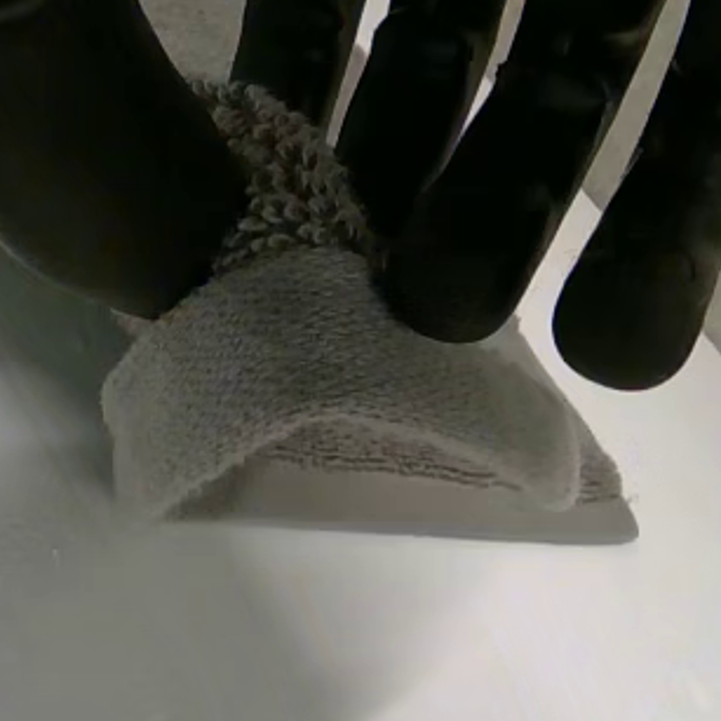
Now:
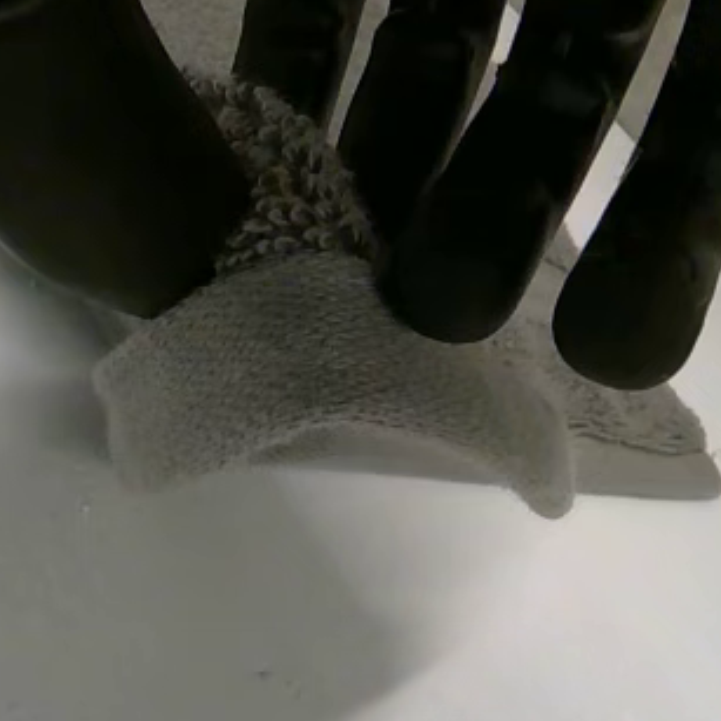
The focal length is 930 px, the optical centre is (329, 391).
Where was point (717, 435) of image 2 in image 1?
[632, 481]
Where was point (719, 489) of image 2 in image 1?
[632, 533]
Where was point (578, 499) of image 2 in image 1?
[502, 552]
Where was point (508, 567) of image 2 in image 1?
[429, 623]
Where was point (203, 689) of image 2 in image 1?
out of view
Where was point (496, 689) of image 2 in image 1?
out of view
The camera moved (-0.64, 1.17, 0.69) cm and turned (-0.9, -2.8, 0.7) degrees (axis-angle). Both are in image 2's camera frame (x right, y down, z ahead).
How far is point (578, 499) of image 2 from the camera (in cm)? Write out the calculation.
Match in image 1: (502, 552)
Lens distortion: small
Corrected for the turn = (502, 552) rotated by (0.9, 2.8, -0.7) degrees = (551, 536)
Disparity in y = 536 - 499 = 37 px
Pixels from centre = 536 - 391 = 145 px
Depth = (focal length * move down - pixels from centre * move ahead) / disparity = (930 * 1.17 - 145 * 0.69) / 37 = (1088.1 - 100.05) / 37 = 988.05 / 37 = 26.7 cm
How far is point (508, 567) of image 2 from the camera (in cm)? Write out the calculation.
Match in image 1: (429, 623)
Lens distortion: small
Corrected for the turn = (429, 623) rotated by (0.9, 2.8, -0.7) degrees = (478, 607)
Disparity in y = 607 - 567 = 40 px
Pixels from centre = 607 - 391 = 216 px
Depth = (focal length * move down - pixels from centre * move ahead) / disparity = (930 * 1.17 - 216 * 0.69) / 40 = (1088.1 - 149.04) / 40 = 939.06 / 40 = 23.5 cm
